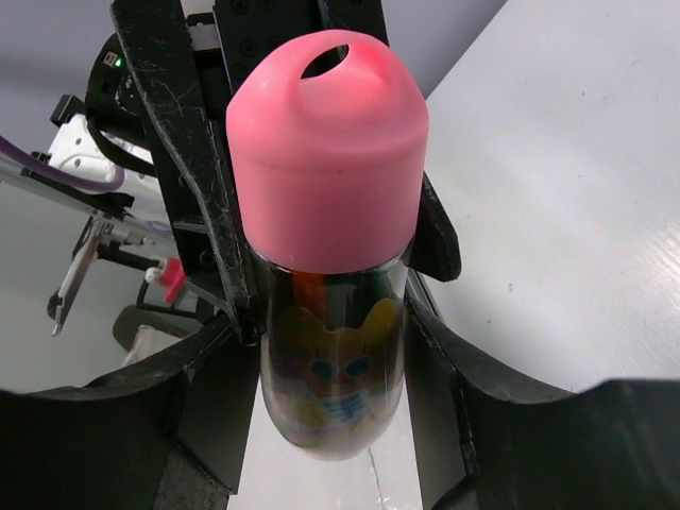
(1) How far off is pixel (322, 185) from whoever took this picture (inches)? Say it as you would aloud.
Solution: Three inches
(2) Figure out whether pixel (21, 108) or pixel (377, 451) is nearer the camera.
Solution: Pixel (377, 451)
(3) how far is pixel (463, 290) from pixel (89, 92) in real life
Give it in inches. Say it as you would aloud.
Solution: Fifteen inches
(4) Need to know how much deeper pixel (89, 92) is than pixel (418, 204). Give it in inches. Say it as you would aloud.
Solution: Four inches
(5) Is the distance from the camera to pixel (463, 290) smaller than the distance from the camera to pixel (641, 198)?
Solution: Nope
